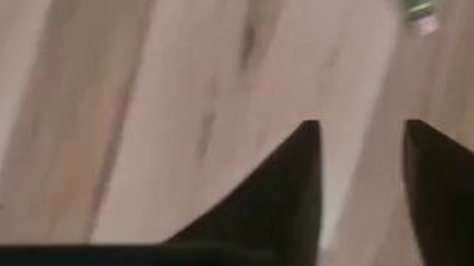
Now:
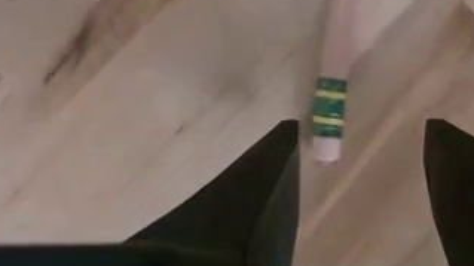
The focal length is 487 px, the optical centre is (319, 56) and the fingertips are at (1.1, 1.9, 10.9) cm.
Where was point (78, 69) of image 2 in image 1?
[255, 54]
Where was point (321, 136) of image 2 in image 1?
[418, 19]
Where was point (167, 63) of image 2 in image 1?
[304, 26]
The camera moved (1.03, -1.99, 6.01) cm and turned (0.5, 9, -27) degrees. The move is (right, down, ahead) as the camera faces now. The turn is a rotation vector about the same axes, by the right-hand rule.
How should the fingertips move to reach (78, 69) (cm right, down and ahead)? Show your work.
In image 1: (255, 54)
Lens distortion: small
Corrected for the turn = (255, 54) rotated by (-0.5, -9, 27) degrees = (185, 10)
Shift in x = 185 - 78 = 107 px
Pixels from centre = 185 - 319 = -134 px
Depth = (focal length · move right - pixels from centre · move ahead) / shift = (487 · 1.03 - (-134) · 6.01) / 107 = (501.61 - (-805.34)) / 107 = 1306.95 / 107 = 12.2 cm
Right of the camera = (x - centre x) · depth / focal length = (78 - 319) · 12.2 / 487 = -6.0 cm
Down from the camera = (y - centre y) · depth / focal length = (69 - 56) · 12.2 / 487 = 0.3 cm
Offset = (right, down, depth) - fingertips = (-6.0, 0.3, 12.2) - (1.1, 1.9, 10.9) = (-7.1, -1.6, 1.3) cm
Between the fingers? no
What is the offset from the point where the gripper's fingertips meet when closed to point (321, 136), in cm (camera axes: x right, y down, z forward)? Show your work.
In image 1: (418, 19)
Lens distortion: small
Corrected for the turn = (418, 19) rotated by (-0.5, -9, 27) degrees = (348, 54)
Shift in y = 54 - 136 = -82 px
Pixels from centre = 54 - 56 = -2 px
Depth = (focal length · move down - pixels from centre · move ahead) / shift = (487 · (-1.99) - (-2) · 6.01) / (-82) = (-969.13 - (-12.02)) / (-82) = -957.11 / (-82) = 11.7 cm
Right of the camera = (x - centre x) · depth / focal length = (321 - 319) · 11.7 / 487 = 0.0 cm
Down from the camera = (y - centre y) · depth / focal length = (136 - 56) · 11.7 / 487 = 1.9 cm
Offset = (right, down, depth) - fingertips = (0.0, 1.9, 11.7) - (1.1, 1.9, 10.9) = (-1.1, 0.0, 0.8) cm
Between the fingers? maybe
